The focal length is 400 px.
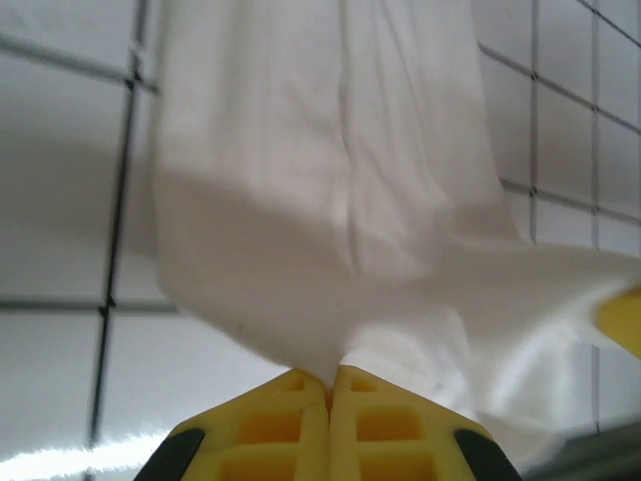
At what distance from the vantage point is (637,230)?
0.41 meters

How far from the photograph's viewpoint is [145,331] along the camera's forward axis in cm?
17.1

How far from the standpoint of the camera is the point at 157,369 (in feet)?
0.57

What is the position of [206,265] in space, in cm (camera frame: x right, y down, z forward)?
(-5.2, 1.0, 18.4)

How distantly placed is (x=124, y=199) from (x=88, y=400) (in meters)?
0.08

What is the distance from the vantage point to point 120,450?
0.16 meters

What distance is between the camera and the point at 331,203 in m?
0.22

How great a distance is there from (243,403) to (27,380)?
0.13 m

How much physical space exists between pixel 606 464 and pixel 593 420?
43 millimetres

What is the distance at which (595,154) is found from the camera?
37.4 centimetres

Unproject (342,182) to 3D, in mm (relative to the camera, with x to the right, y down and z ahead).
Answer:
(13, -34, 223)

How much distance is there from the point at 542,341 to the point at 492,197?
0.471 ft

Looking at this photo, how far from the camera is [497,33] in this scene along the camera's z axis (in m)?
0.31

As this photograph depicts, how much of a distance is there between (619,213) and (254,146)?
38.4 centimetres

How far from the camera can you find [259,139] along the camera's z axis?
0.20 metres

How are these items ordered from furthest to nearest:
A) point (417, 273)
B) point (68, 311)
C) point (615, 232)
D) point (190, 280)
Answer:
point (615, 232), point (417, 273), point (190, 280), point (68, 311)

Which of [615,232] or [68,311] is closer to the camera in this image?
[68,311]

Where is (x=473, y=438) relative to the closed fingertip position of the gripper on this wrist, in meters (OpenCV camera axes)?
(0.023, -0.003, -0.032)

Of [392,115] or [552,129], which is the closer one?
[392,115]

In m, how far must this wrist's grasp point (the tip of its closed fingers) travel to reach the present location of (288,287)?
0.11

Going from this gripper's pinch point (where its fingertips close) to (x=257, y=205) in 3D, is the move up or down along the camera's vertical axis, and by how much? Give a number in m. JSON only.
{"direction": "up", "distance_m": 0.053}

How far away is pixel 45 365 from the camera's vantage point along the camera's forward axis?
0.15m

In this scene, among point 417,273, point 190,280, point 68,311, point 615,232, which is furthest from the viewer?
point 615,232

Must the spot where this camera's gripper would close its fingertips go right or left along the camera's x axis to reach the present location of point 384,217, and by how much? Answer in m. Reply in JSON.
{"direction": "right", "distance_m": 0.037}

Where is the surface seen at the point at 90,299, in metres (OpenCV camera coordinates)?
(-0.094, 0.023, 0.162)

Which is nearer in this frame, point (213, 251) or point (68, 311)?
point (68, 311)
